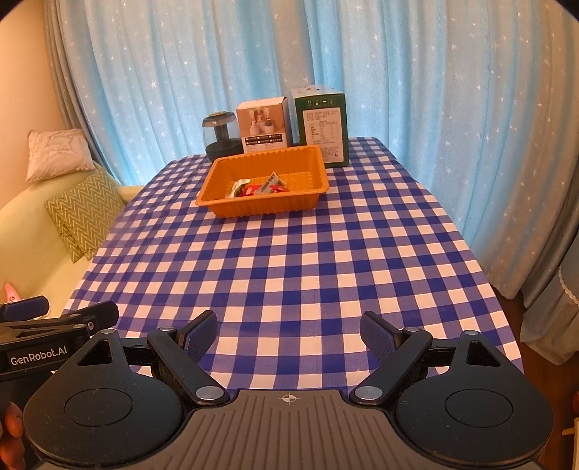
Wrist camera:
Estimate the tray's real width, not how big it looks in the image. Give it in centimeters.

About 27.5 cm across.

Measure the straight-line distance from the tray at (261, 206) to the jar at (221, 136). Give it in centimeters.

40.4 cm

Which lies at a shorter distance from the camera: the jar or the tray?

The tray is nearer.

